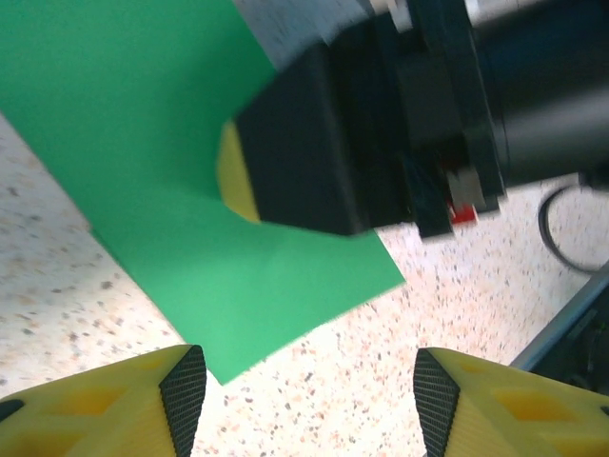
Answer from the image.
Distance from the surface at (x=593, y=222) to the surface at (x=127, y=377)?
(A) 16 inches
(B) 4 inches
(C) 8 inches
(D) 32 inches
A
Give the depth of the surface at (x=127, y=377) relative to the camera.
(A) 2 inches
(B) 3 inches
B
Who is nearer to the camera, the surface at (x=127, y=393) or the surface at (x=593, y=222)?
(A) the surface at (x=127, y=393)
(B) the surface at (x=593, y=222)
A
The surface at (x=359, y=136) is how far from the camera?
(A) 4 inches
(B) 2 inches
A
Need to know the nearer one: the surface at (x=185, y=436) or the surface at (x=109, y=130).
(A) the surface at (x=109, y=130)
(B) the surface at (x=185, y=436)
B
Quick one: depth of the surface at (x=482, y=368)?
(A) 7 inches
(B) 3 inches
(C) 10 inches
(D) 4 inches
B
Can you estimate how far the surface at (x=482, y=368) is from the surface at (x=109, y=130)?
(A) 6 inches
(B) 11 inches
(C) 20 inches
(D) 3 inches
A
